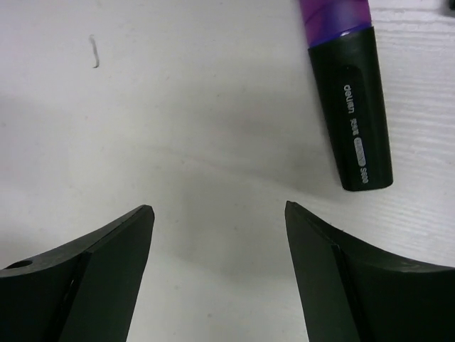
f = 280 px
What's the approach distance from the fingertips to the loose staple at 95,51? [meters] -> Looks like 0.091 meters.
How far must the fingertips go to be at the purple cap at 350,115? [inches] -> Approximately 3.1 inches.
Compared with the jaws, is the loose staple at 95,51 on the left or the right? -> That's left.
